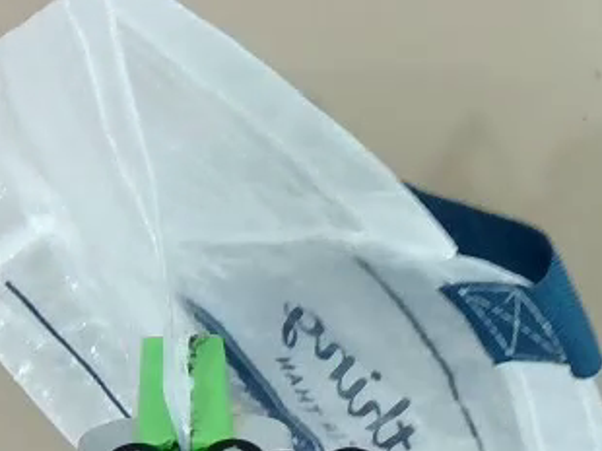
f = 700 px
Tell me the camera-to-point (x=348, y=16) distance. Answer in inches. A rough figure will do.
13
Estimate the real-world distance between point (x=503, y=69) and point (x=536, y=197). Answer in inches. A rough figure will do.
3
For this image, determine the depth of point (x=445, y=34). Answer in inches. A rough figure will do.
14
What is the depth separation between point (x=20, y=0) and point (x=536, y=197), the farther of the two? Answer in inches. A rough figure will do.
4
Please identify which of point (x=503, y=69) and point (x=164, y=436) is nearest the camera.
point (x=164, y=436)
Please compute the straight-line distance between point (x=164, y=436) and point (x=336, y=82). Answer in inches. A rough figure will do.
10
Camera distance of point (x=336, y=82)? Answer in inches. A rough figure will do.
14
